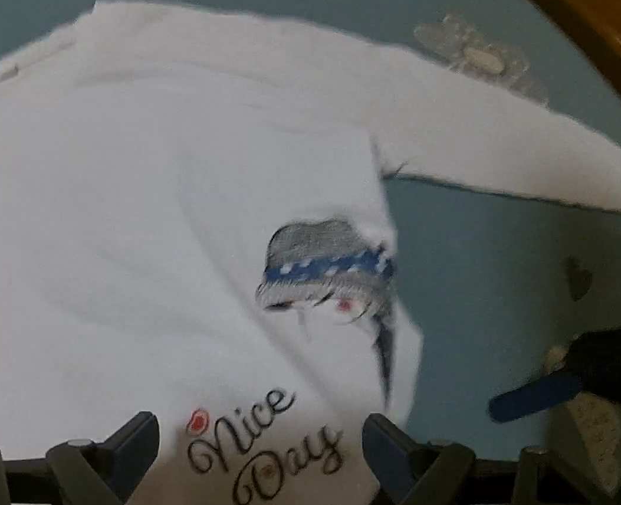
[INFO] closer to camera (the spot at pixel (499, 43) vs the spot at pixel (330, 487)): The spot at pixel (330, 487).
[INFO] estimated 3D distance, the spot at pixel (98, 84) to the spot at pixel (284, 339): 19.9 centimetres.
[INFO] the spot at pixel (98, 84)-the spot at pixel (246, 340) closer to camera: The spot at pixel (246, 340).
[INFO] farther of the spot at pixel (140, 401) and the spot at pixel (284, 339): The spot at pixel (284, 339).
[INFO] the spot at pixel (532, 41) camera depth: 47.7 centimetres.
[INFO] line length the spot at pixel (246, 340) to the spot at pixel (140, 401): 5.8 centimetres.
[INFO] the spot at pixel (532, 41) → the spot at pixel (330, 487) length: 56.4 centimetres.
